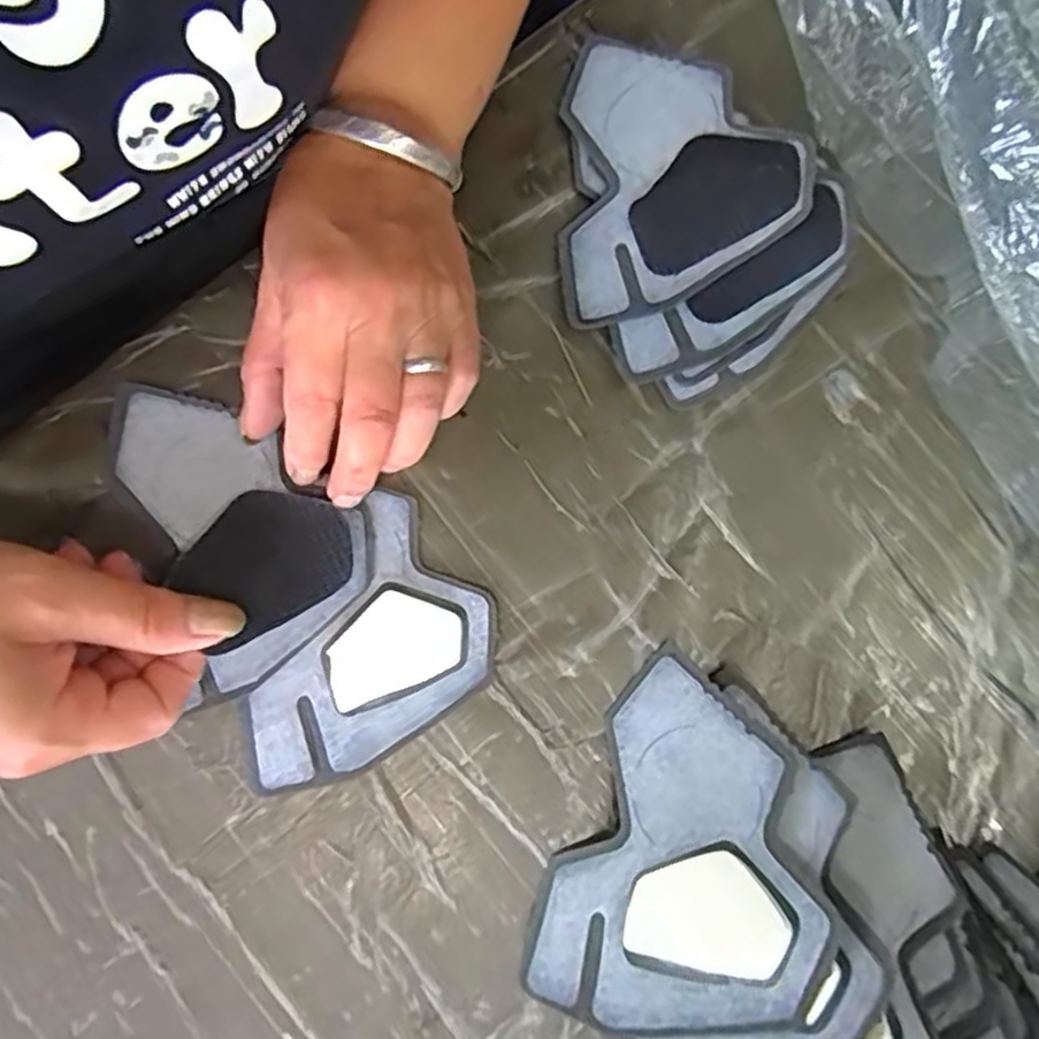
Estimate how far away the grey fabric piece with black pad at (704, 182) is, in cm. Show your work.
Edges: (599, 37), (599, 327)
Real size ≈ 11.9 cm
Apparent size = 327 - 37 = 290 px
Focal length ≈ 770 px
Distance from the camera = focal length · real size / apparent size = 770 · 11.9 / 290 = 31.6 cm
